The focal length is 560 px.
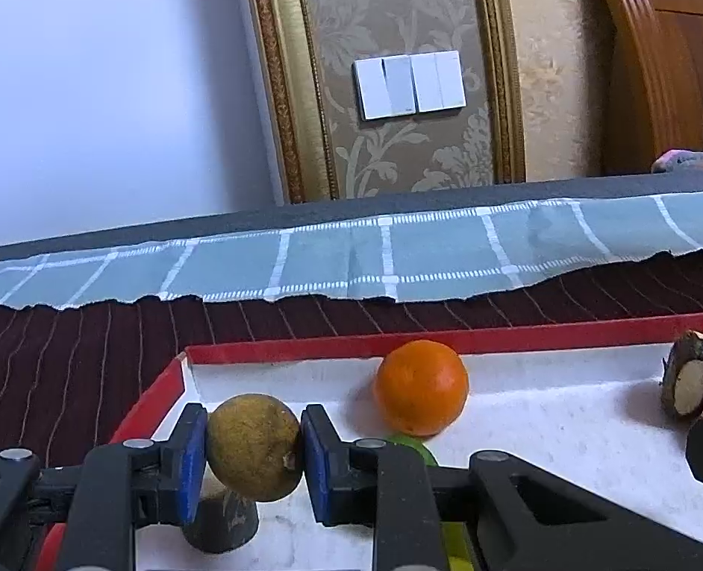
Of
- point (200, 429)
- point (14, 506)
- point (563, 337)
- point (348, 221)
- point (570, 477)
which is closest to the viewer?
point (14, 506)

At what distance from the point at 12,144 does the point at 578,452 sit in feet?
2.885

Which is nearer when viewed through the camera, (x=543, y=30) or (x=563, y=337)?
(x=563, y=337)

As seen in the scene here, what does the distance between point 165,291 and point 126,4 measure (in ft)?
1.838

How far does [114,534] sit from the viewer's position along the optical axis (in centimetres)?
6.7

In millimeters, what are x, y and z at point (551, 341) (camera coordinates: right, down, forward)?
(99, 27, 264)

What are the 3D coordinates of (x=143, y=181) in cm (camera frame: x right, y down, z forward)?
(-32.7, -16.7, 83.7)

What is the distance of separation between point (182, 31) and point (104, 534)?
84.5cm

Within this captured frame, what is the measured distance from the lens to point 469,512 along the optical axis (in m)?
0.095

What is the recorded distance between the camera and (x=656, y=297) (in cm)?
34.0

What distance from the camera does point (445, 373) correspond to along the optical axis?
0.241 m

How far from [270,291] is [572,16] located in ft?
2.795

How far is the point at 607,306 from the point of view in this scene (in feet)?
1.097

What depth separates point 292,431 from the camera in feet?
0.450

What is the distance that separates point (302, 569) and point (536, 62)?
0.952 metres

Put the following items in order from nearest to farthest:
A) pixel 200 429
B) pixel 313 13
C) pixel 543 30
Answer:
1. pixel 200 429
2. pixel 313 13
3. pixel 543 30

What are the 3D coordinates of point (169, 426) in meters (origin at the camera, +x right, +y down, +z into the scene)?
(-0.085, 0.068, 0.250)

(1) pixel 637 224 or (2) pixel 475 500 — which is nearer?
(2) pixel 475 500

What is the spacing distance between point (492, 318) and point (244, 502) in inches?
7.94

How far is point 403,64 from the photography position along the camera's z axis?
2.592 feet

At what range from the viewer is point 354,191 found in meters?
0.844

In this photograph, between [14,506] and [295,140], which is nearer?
[14,506]

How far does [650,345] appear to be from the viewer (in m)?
0.258
